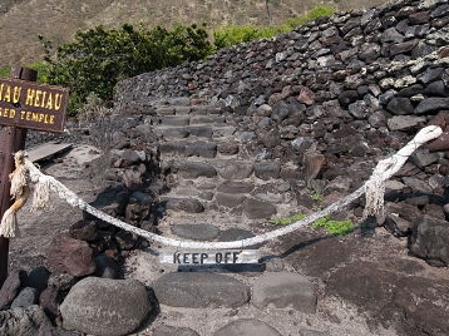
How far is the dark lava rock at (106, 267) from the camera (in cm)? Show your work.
Edges: (95, 267), (120, 267)
Real size ≈ 23.5 cm
Apparent size = 120 − 95 = 25 px
Focal length ≈ 350 px
Depth = focal length × real size ÷ apparent size = 350 × 23.5 ÷ 25 = 329.0 cm
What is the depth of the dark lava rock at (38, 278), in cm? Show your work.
Edges: (43, 266), (36, 289)
Real size ≈ 21.3 cm
Apparent size = √((43 − 36)² + (289 − 266)²) = 24 px
Depth = focal length × real size ÷ apparent size = 350 × 21.3 ÷ 24 = 310.6 cm
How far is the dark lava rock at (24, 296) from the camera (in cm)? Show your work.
Edges: (12, 302), (37, 302)
Real size ≈ 20.0 cm
Apparent size = 37 − 12 = 25 px
Depth = focal length × real size ÷ apparent size = 350 × 20.0 ÷ 25 = 280.0 cm
